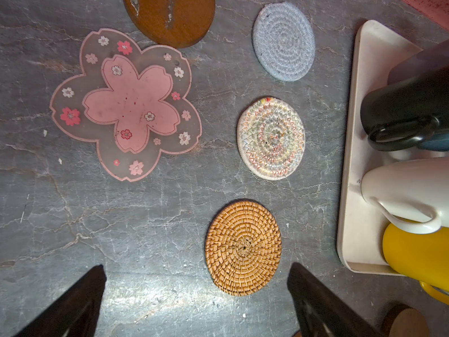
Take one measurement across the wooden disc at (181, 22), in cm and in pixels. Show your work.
Actual span ≈ 9.2 cm
Opposite edges: (133, 22), (211, 22)
Span in the image = 211 − 133 = 78 px
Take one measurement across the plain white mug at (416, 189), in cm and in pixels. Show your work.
Actual span ≈ 9.4 cm
Opposite edges: (415, 160), (419, 233)
Span in the image = √((419 − 415)² + (233 − 160)²) = 73 px
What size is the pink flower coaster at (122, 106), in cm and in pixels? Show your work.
Actual span ≈ 13.8 cm
Opposite edges: (94, 141), (177, 50)
Span in the image = √((177 − 94)² + (141 − 50)²) = 123 px
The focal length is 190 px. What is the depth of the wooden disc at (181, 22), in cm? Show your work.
Depth = focal length × actual span / span in the image = 190 × 9.2 / 78 = 22.4 cm
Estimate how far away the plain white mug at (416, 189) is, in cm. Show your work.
Depth = focal length × actual span / span in the image = 190 × 9.4 / 73 = 24.5 cm
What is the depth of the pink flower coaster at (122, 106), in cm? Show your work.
Depth = focal length × actual span / span in the image = 190 × 13.8 / 123 = 21.3 cm
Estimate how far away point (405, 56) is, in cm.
35.2
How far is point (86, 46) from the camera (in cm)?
20.2
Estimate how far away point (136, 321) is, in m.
0.20
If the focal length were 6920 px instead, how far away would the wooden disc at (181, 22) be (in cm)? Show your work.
Depth = focal length × actual span / span in the image = 6920 × 9.2 / 78 = 816.2 cm
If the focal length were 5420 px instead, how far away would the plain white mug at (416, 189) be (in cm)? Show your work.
Depth = focal length × actual span / span in the image = 5420 × 9.4 / 73 = 697.9 cm
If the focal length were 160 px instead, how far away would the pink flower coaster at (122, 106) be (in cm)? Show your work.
Depth = focal length × actual span / span in the image = 160 × 13.8 / 123 = 18.0 cm
